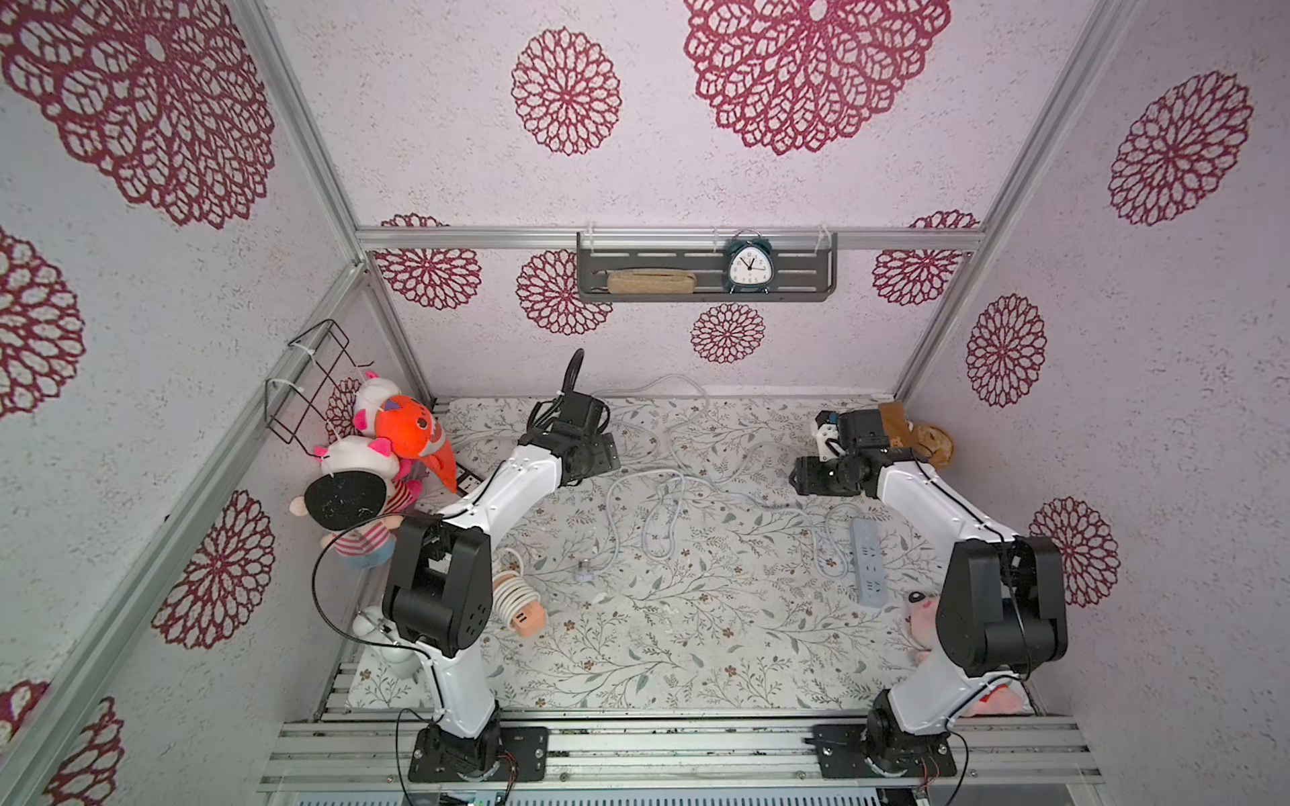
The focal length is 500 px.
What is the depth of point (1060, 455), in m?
0.819
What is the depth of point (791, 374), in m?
1.245
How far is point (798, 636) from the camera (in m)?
0.875
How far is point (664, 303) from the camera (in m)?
1.094
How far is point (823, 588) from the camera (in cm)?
92.9
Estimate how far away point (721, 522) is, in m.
1.020
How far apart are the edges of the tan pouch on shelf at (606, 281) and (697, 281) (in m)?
0.164
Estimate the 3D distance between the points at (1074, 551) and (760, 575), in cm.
49.4
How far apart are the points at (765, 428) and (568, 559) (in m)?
0.554
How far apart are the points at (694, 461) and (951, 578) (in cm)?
65.7
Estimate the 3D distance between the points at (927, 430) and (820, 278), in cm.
39.5
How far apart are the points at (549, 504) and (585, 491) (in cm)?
8.0
